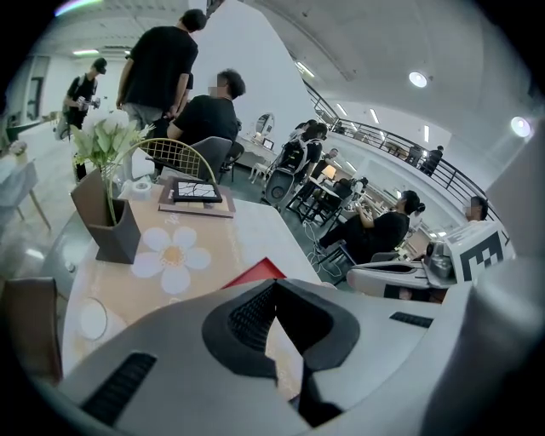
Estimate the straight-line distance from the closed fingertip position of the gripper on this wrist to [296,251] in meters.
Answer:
0.362

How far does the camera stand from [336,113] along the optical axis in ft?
13.189

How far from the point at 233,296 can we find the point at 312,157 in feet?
4.965

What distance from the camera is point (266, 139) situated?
9.111 feet

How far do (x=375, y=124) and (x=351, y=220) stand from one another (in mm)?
4534

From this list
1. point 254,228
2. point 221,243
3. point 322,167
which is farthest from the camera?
point 322,167

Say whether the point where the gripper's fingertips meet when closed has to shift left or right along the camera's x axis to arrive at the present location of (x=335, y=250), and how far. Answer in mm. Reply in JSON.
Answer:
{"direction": "right", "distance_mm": 720}

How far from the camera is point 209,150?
0.711 meters

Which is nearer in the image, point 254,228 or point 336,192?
point 254,228

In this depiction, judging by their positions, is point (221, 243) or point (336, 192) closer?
point (221, 243)

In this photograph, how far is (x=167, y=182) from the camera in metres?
0.341

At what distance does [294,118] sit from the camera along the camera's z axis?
109.48 inches

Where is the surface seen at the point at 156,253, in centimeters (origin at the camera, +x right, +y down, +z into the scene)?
(-25.3, 7.7, 21.5)

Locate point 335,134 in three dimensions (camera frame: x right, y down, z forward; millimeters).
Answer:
(2468, -3361, 4348)

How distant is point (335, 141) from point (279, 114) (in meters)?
3.026

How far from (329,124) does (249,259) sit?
19.868 ft

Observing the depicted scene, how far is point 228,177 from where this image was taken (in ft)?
7.386

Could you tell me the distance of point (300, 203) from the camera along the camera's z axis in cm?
266.1

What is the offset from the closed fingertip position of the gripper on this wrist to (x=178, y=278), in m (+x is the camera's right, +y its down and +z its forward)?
(-0.197, 0.067, 0.098)

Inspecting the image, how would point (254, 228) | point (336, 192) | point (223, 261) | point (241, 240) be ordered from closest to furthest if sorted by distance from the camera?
point (223, 261)
point (241, 240)
point (254, 228)
point (336, 192)

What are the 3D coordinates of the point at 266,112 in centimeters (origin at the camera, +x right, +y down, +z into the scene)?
(-14.8, -236.3, 242.4)

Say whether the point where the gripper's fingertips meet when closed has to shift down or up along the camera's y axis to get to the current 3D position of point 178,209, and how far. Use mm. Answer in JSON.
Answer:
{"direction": "up", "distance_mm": 78}

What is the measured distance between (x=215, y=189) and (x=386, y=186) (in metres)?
5.005

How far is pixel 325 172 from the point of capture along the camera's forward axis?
198.6cm

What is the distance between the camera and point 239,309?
0.061 m

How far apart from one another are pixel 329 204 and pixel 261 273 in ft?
8.400

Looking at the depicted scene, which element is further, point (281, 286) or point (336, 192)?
point (336, 192)
